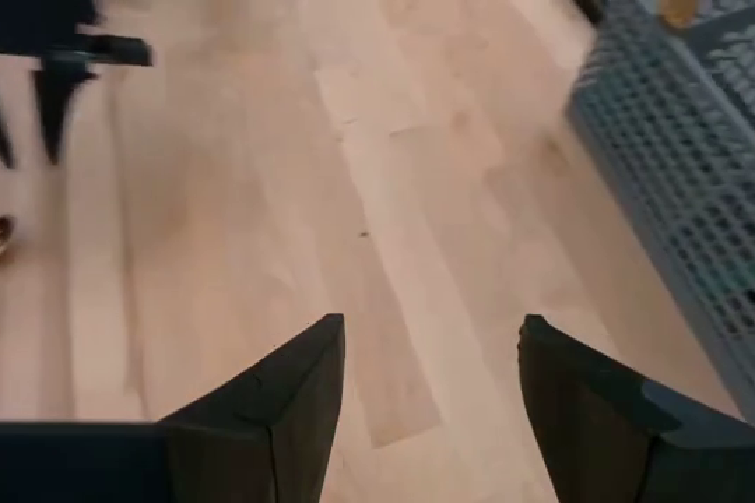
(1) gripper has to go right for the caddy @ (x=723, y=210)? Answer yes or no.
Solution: Yes.
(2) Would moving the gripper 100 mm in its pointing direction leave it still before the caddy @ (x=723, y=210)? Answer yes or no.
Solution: Yes.
